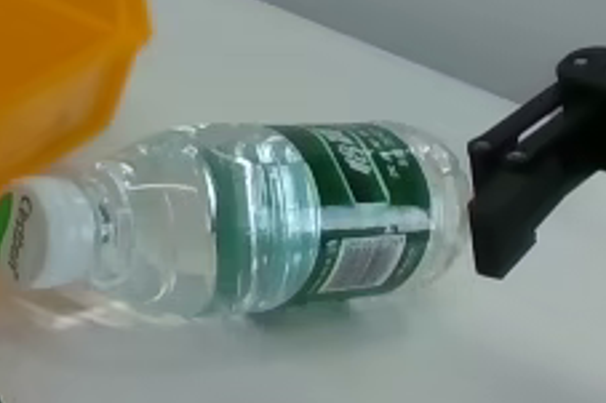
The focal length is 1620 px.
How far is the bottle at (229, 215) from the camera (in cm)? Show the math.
True span ≈ 5.8 cm
Opposite edges: (228, 126), (231, 312)
Span in the image = √((231 − 228)² + (312 − 126)²) = 186 px
Distance = focal length × true span ÷ span in the image = 1620 × 5.8 ÷ 186 = 50.5 cm
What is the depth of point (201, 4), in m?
0.82
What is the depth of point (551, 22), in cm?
85.8
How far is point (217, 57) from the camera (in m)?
0.76
